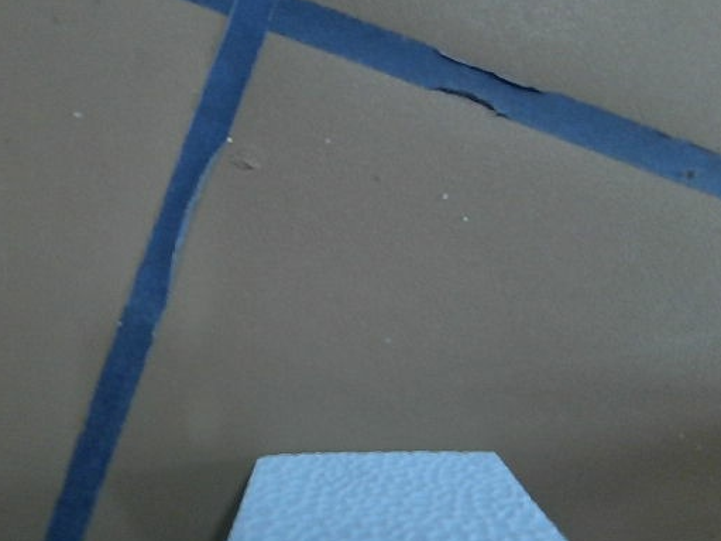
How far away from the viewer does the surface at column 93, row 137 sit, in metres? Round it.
0.16m
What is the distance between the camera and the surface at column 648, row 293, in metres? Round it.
0.16m
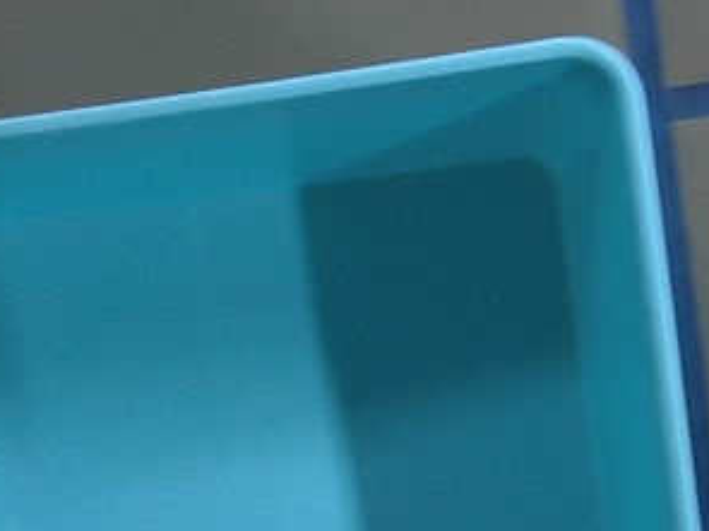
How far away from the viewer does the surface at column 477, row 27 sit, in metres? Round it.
0.34m
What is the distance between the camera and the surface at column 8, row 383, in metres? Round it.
0.34m
